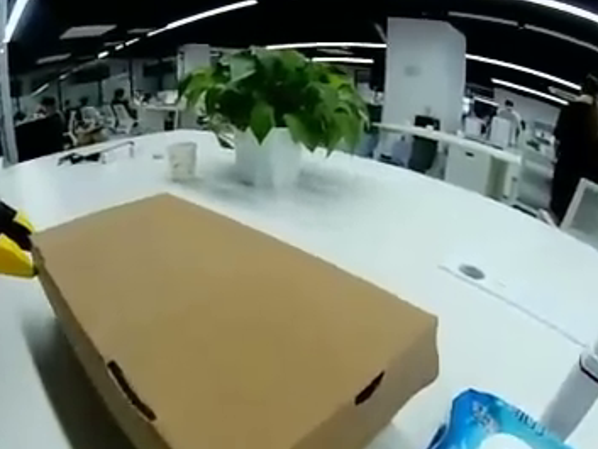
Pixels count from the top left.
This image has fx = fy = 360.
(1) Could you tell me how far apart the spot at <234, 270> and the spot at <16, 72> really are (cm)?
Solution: 687.9 cm
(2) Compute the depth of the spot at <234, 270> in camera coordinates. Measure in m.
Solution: 0.207 m
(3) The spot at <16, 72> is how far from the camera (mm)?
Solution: 4409 mm
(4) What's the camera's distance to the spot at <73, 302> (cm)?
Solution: 16.4 cm
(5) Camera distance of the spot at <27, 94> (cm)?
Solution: 468.6 cm
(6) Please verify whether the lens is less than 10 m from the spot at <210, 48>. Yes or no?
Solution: Yes
